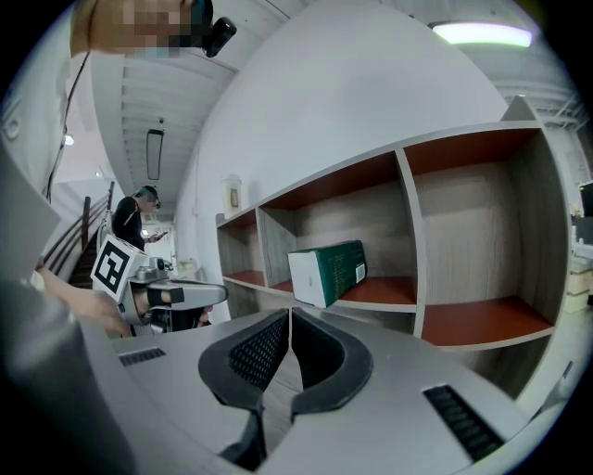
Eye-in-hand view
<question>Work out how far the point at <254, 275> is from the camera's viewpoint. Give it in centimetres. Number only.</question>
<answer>49.9</answer>
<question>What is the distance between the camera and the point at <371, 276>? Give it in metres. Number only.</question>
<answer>0.294</answer>
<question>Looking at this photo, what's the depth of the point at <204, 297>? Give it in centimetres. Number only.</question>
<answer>14.9</answer>
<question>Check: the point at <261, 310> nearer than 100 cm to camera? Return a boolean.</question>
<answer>True</answer>
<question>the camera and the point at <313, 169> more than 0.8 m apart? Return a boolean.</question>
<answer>False</answer>
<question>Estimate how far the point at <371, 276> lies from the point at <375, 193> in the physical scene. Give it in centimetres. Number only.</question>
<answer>18.7</answer>
